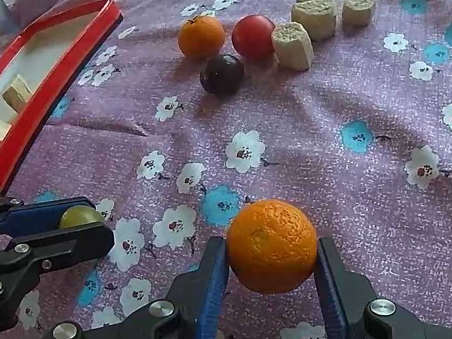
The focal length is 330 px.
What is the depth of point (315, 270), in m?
0.111
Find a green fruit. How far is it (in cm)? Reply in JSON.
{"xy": [80, 217], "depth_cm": 15.0}
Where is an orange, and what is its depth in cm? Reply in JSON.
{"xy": [272, 245], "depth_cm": 10.7}
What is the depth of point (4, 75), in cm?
34.5
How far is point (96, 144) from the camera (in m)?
0.217
